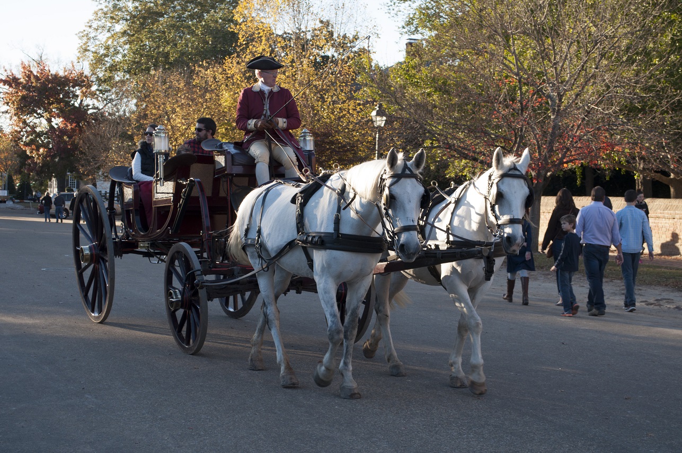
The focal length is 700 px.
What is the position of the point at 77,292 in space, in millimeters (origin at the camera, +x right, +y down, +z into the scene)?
(-4139, 1041, 10930)

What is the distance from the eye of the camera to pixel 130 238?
8.82 metres

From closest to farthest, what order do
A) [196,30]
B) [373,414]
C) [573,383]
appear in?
[373,414], [573,383], [196,30]

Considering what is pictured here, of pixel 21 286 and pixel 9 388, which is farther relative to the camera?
pixel 21 286

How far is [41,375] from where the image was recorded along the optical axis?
19.3 ft

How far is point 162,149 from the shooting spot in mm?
7773

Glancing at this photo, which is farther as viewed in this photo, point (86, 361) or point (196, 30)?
point (196, 30)

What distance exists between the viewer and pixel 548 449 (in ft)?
14.5

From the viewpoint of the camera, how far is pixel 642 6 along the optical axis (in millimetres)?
16219

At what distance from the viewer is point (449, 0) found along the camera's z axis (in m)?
17.8

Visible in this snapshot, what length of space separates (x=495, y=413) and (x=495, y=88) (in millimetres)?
13799

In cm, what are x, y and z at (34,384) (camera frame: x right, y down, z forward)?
(-246, 127, 558)

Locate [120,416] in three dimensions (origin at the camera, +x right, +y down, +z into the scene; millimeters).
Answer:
(-1539, 1328, 4855)

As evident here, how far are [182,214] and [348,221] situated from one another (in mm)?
2954

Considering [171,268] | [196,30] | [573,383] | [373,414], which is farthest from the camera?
[196,30]

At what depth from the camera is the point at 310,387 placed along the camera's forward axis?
5836 mm

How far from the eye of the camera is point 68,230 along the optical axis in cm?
3012

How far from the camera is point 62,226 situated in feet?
109

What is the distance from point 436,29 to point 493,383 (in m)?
14.1

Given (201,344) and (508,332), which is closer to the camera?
(201,344)

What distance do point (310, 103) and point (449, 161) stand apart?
20.0 feet

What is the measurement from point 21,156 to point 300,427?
55906 mm

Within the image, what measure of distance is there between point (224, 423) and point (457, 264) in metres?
2.44
